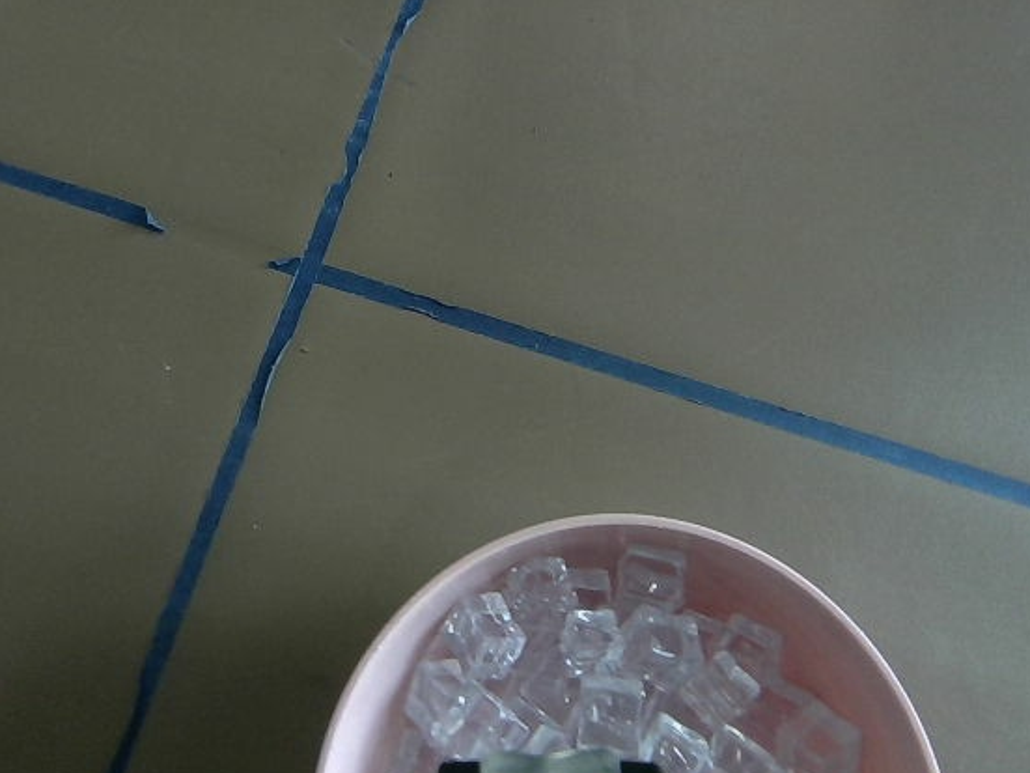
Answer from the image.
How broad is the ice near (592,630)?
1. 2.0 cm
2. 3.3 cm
1.
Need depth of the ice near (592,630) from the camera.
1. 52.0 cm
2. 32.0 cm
2.
